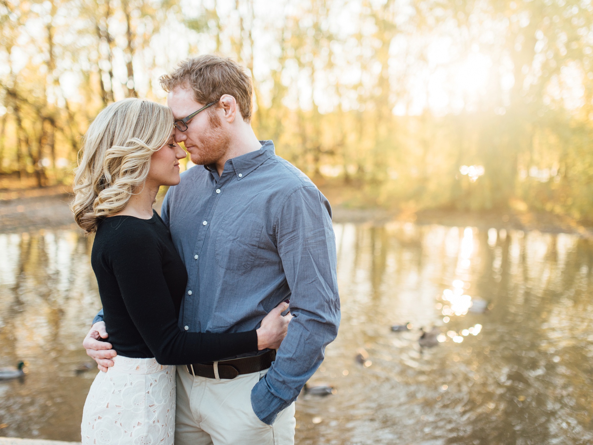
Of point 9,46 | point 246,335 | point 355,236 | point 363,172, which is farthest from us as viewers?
point 363,172

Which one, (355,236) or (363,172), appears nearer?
(355,236)

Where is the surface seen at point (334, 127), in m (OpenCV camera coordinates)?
(2.14, -5.33, 26.75)

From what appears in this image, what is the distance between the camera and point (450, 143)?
17.4 m

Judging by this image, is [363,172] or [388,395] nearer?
[388,395]

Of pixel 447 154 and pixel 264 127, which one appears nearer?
pixel 447 154

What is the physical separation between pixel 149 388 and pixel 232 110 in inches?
44.6

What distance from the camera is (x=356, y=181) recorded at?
2585 cm

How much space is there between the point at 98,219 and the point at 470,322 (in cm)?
693

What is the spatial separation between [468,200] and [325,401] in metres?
15.0

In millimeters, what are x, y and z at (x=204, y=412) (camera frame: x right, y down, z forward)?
(-367, 758, 1903)

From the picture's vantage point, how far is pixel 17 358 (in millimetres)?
5806

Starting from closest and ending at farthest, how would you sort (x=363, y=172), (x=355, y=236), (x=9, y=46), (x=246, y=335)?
(x=246, y=335)
(x=355, y=236)
(x=9, y=46)
(x=363, y=172)

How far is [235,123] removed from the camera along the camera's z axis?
6.57 feet

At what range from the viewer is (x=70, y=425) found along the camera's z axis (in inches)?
177

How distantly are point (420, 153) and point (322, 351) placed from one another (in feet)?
59.8

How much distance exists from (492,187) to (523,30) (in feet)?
18.4

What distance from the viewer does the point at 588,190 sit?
56.0 ft

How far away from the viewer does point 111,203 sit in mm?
1730

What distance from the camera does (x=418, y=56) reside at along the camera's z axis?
22.5m

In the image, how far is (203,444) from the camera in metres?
2.04

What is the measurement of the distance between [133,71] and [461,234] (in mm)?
13714

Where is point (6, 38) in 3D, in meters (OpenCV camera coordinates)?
(-11.30, -7.18, 18.46)
